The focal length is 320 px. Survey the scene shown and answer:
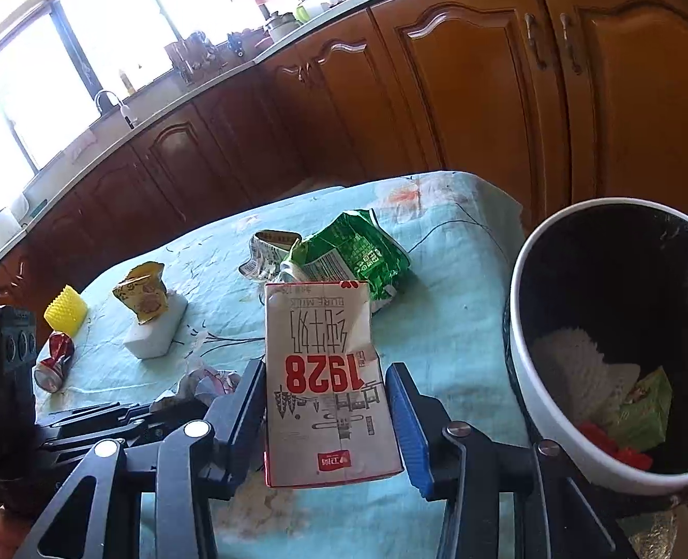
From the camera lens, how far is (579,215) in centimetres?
18.2

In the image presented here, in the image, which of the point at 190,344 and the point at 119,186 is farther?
the point at 119,186

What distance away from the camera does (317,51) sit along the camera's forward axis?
0.88 meters

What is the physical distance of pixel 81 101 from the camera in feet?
4.12

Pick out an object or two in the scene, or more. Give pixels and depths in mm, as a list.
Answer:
- bin (520, 345): 135 mm
- crushed red can (54, 361): 315 mm

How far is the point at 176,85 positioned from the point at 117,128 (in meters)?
0.44

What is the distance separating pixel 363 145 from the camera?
1086mm

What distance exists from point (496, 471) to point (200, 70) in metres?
2.02

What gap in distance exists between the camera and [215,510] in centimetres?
14.3

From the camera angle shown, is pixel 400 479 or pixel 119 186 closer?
pixel 400 479

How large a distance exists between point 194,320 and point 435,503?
0.28 m

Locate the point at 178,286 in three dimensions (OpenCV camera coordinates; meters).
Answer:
(-0.216, 0.008, 0.376)

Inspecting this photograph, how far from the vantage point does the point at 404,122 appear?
33.04 inches

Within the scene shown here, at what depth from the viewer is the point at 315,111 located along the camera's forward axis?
117.4cm

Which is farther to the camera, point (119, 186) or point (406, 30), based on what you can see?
point (119, 186)

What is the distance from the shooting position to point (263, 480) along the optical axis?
15.3 centimetres

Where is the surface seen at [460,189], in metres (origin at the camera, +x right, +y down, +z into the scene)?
(0.118, -0.090, 0.297)

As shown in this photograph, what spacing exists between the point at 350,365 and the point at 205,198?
60.67 inches
